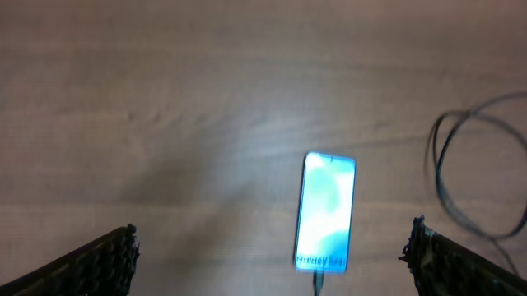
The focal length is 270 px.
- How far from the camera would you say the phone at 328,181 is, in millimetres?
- 377 mm
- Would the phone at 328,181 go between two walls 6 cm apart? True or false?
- False
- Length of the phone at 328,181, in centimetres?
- 15.9 cm
